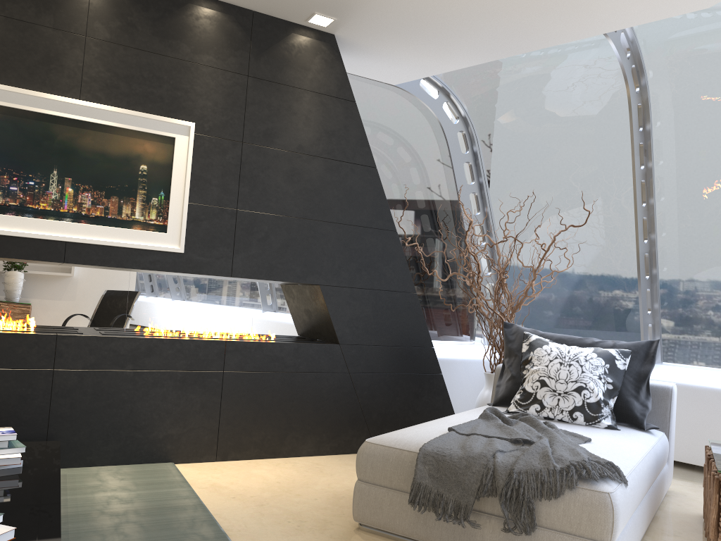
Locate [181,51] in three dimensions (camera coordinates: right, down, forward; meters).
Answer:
(-1.10, -1.34, 3.84)

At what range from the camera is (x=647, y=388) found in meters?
3.77

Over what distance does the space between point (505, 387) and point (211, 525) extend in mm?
2088

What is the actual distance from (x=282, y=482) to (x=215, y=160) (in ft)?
6.55

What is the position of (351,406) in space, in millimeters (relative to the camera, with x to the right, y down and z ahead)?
(-62, 948, 4367)

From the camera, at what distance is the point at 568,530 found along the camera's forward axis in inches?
95.2

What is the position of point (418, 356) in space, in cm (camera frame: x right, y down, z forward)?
(43, 64, 464)

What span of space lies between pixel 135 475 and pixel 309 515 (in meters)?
1.07

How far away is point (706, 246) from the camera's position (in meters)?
4.86

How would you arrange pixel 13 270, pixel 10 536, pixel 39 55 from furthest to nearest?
1. pixel 13 270
2. pixel 39 55
3. pixel 10 536

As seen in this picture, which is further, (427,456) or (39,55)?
(39,55)

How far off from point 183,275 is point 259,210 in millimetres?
692

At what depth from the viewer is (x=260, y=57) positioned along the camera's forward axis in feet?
13.4

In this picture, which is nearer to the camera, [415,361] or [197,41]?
[197,41]

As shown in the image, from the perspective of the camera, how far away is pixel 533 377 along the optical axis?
3.76m

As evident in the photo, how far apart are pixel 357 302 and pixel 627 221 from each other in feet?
8.16

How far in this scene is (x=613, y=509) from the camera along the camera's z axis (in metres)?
2.34

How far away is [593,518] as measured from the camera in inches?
93.1

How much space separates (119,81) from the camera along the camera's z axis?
366 cm

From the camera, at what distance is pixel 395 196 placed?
564 centimetres

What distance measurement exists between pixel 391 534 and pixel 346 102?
284 centimetres

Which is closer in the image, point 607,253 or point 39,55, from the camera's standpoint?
point 39,55

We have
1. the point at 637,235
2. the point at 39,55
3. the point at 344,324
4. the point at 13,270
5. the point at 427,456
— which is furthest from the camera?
the point at 637,235
